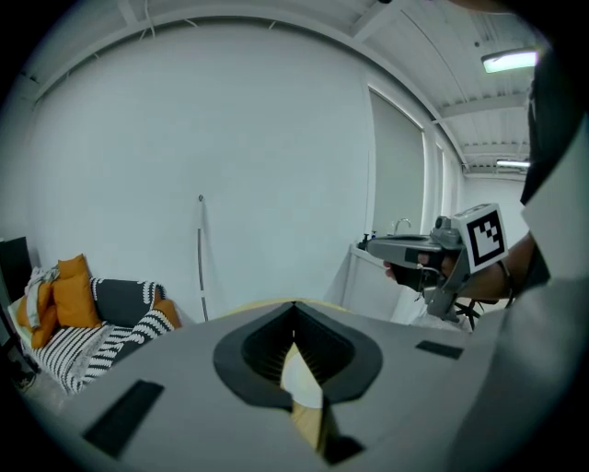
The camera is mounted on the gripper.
Tell me: the spot at (359, 114) or the spot at (237, 200), which is nearer the camera?
Answer: the spot at (237, 200)
Tell me: the spot at (409, 164) or the spot at (255, 140), which is nearer the camera?
Answer: the spot at (255, 140)
Tell me: the spot at (294, 243) or the spot at (359, 231), which is nearer the camera?
Answer: the spot at (294, 243)
What's the range from the camera to the spot at (287, 136), in millimeters?
Answer: about 722 mm
Judging from the image, how far is the spot at (409, 164) from the spot at (255, 140), in millimeters?
Answer: about 1556 mm
Please determine how far apart the spot at (294, 243) and the spot at (287, 136) are. Report lengths in millimeters.
Answer: about 656 mm
